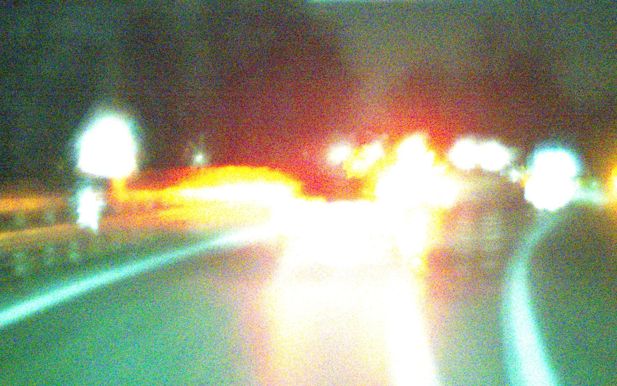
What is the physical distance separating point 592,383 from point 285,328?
3743 millimetres

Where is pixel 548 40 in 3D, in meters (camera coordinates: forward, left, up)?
(24.71, -5.12, 3.22)

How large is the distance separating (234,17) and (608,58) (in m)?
8.02

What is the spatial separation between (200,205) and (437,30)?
20.8ft

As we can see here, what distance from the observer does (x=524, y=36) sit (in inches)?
971

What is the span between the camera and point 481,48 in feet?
81.2

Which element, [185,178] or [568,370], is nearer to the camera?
[568,370]

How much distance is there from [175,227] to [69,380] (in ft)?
54.8

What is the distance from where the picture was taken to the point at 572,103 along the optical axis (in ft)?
81.5

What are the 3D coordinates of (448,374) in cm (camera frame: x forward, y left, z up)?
(893, -108, -138)

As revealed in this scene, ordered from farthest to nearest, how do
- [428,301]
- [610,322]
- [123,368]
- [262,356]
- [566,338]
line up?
[428,301] → [610,322] → [566,338] → [262,356] → [123,368]

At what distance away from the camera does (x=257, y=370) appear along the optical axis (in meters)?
9.02

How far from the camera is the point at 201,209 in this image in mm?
25226

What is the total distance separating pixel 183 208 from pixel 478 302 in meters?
12.2

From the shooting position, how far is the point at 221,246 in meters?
24.5

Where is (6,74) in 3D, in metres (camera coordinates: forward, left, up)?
(25.80, 6.70, 2.60)

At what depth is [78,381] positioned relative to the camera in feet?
28.3

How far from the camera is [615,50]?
2455 centimetres

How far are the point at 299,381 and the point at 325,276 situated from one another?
6562 millimetres

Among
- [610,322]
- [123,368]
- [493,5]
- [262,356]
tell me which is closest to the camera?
[123,368]

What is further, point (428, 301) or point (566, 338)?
point (428, 301)

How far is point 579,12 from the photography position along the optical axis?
80.5ft

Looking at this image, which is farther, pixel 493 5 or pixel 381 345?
pixel 493 5
